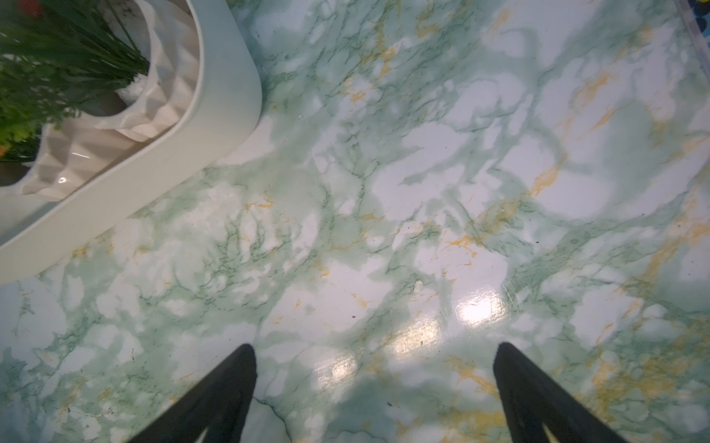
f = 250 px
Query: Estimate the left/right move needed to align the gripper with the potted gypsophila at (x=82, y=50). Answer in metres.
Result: 0.143 m left
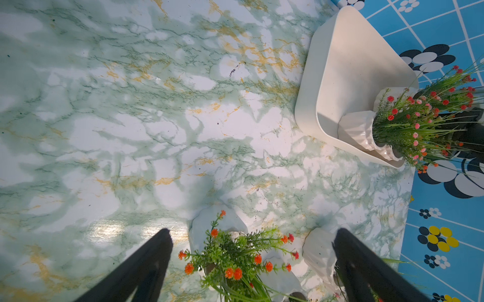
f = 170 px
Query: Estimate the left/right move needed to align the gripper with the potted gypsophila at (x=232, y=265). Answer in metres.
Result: 0.017 m left
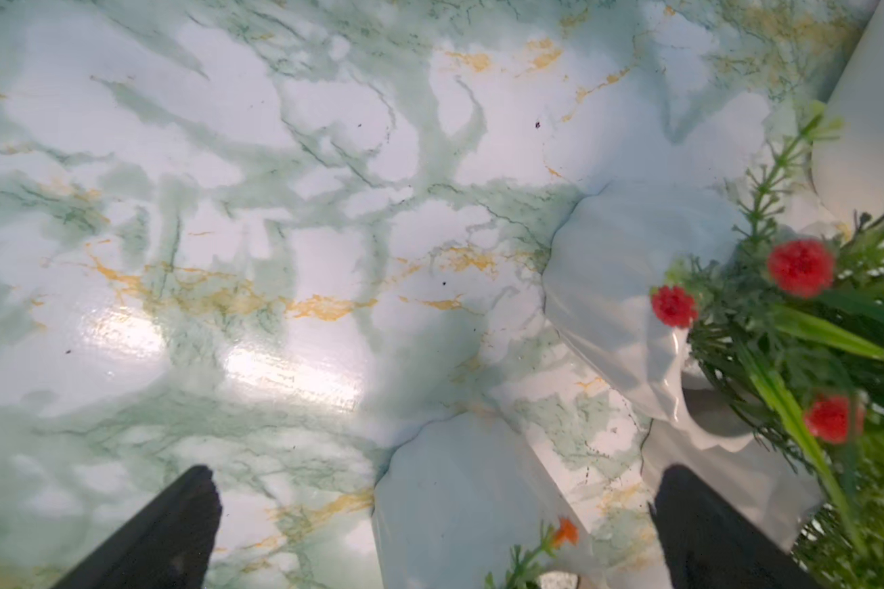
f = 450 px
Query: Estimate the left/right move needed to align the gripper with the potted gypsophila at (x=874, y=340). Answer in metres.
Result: 0.112 m right
